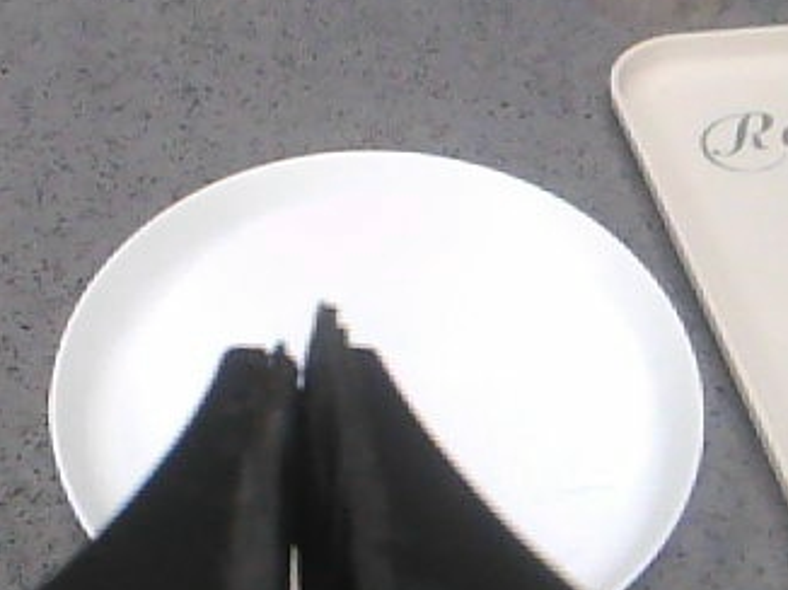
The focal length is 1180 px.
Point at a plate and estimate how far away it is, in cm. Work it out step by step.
Pixel: (537, 354)
Opposite edges: (70, 318), (700, 404)
Span in the image = sqrt((700 - 70)^2 + (404 - 318)^2) = 636 px
Physical span: about 18.5 cm
Depth = focal length * physical span / span in the image = 1180 * 18.5 / 636 = 34.3 cm
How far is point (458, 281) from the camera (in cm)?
39.5
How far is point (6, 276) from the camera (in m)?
0.405
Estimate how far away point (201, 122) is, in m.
0.464
